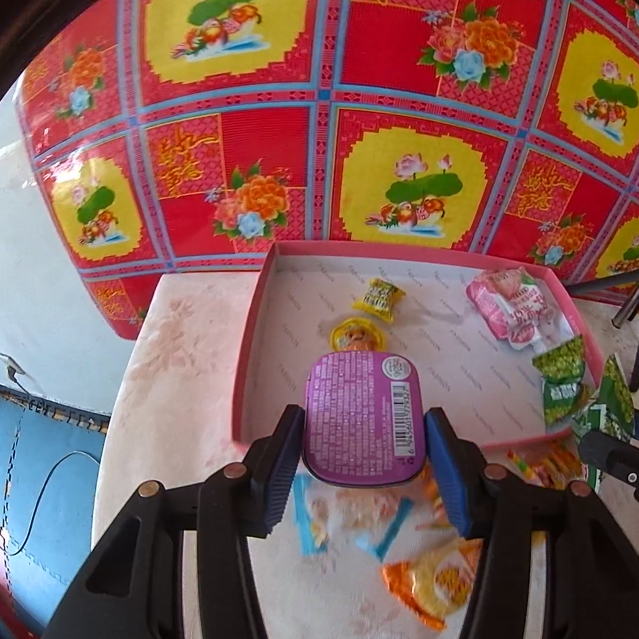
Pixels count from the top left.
A straight line from the pink box located at (256, 354) to the red floral cloth located at (277, 123) would be 16.1 centimetres long.
A straight line from the orange-yellow jelly cup located at (357, 335) to the blue-edged wrapper located at (344, 520) would be 11.7 centimetres long.
A straight line from the yellow candy located at (378, 298) to the purple tin located at (363, 417) would be 13.1 centimetres long.
A straight line from the orange packet located at (434, 585) to the pink-and-white pouch located at (516, 305) would be 21.2 centimetres long.
Between the blue-edged wrapper and the orange-yellow jelly cup, the more distant from the lens is the orange-yellow jelly cup.
